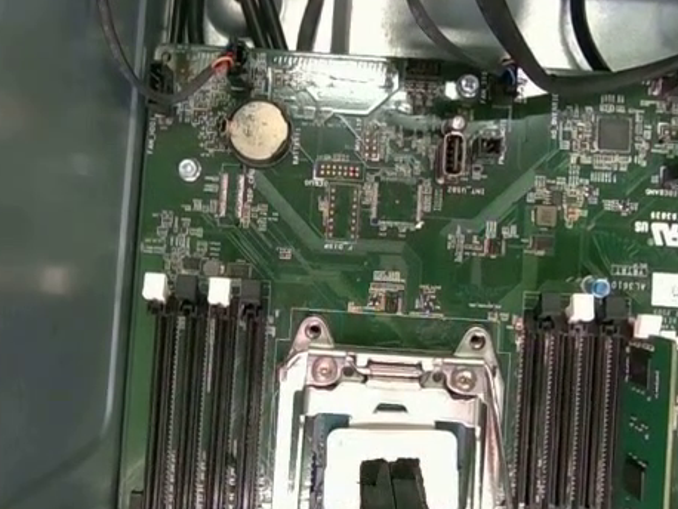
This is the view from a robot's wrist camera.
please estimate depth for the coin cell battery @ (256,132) It's about 19.7 centimetres away.
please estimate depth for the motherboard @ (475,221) It's about 20.1 centimetres away.
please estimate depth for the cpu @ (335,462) It's about 19.1 centimetres away.
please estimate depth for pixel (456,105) It's about 20.2 centimetres away.
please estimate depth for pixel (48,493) It's about 16.1 centimetres away.
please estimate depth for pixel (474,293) It's about 20.1 centimetres away.
